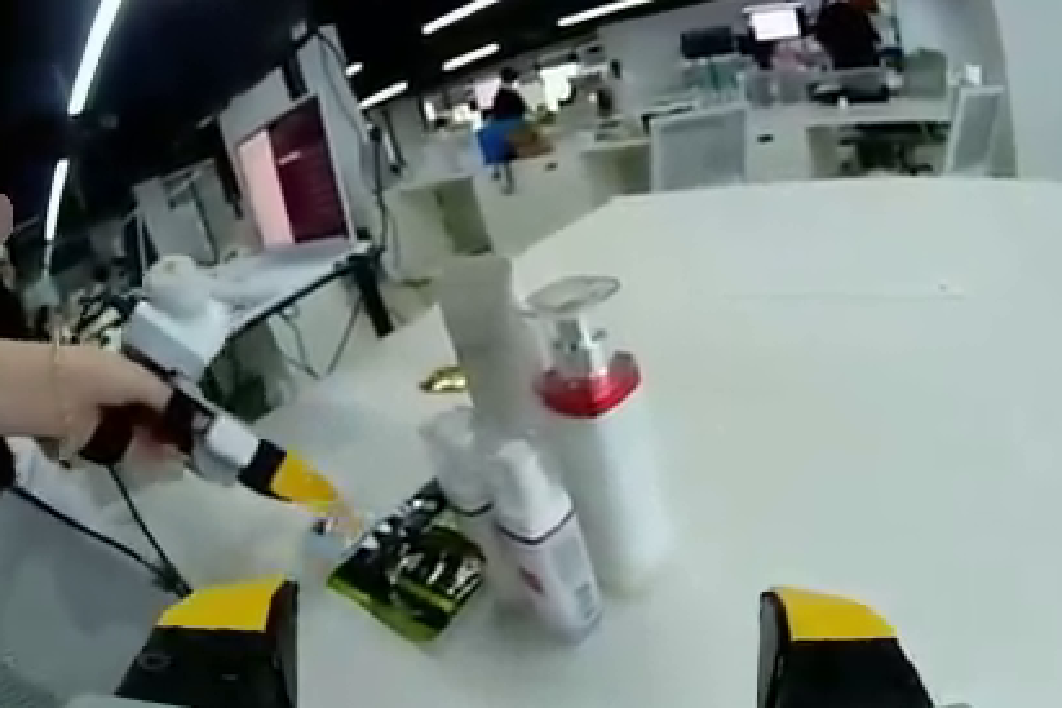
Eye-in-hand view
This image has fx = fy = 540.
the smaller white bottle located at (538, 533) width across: 3.4 cm.
